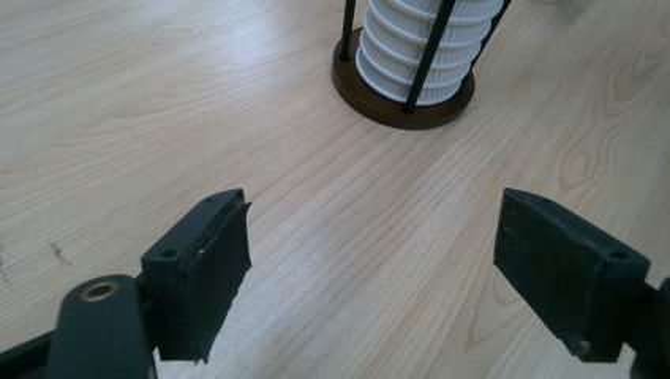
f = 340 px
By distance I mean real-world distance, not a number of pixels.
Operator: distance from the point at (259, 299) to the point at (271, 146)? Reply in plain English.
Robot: The segment joining the point at (259, 299) and the point at (271, 146) has a length of 9.4 cm.
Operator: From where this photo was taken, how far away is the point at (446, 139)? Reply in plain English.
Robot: The point at (446, 139) appears at a camera distance of 23.5 cm.
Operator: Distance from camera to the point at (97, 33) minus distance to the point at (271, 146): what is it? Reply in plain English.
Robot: Relative to the point at (271, 146), the point at (97, 33) is further back by 3.6 cm.
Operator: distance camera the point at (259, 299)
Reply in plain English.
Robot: From the lens, the point at (259, 299) is about 16.4 cm away.
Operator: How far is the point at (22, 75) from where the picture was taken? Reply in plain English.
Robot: In camera coordinates, the point at (22, 75) has a depth of 22.1 cm.
